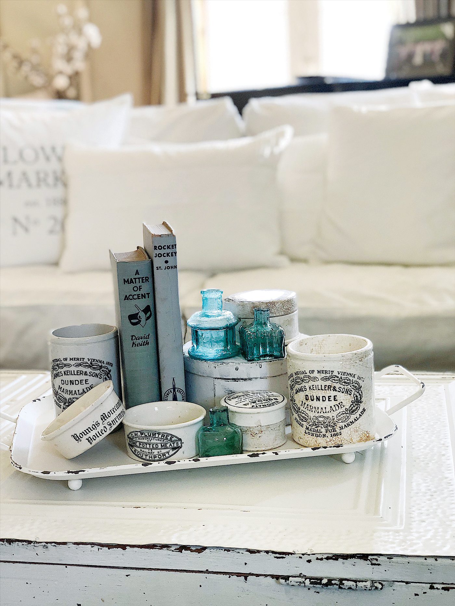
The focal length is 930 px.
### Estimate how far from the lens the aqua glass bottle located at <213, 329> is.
roughly 41.2 inches

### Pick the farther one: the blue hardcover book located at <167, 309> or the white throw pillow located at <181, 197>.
the white throw pillow

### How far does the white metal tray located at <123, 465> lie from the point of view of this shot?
roughly 37.6 inches

